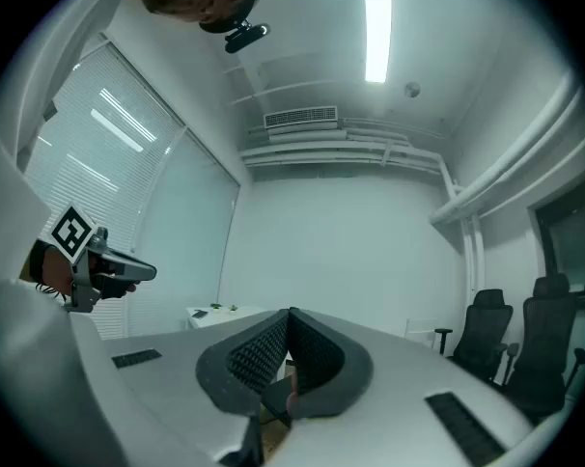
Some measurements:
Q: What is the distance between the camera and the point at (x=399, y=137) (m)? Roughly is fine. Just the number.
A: 1.5
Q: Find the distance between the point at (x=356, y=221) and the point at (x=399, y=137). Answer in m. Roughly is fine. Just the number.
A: 1.3
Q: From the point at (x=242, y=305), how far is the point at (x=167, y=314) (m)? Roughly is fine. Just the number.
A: 1.0
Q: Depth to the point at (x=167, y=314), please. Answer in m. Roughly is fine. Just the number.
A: 1.0
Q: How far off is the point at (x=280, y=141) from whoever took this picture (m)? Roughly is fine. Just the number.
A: 1.8
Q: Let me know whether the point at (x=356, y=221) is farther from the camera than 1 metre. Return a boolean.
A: true
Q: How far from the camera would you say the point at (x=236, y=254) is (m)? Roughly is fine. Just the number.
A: 2.1
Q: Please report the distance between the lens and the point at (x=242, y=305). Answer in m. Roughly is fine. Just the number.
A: 1.8
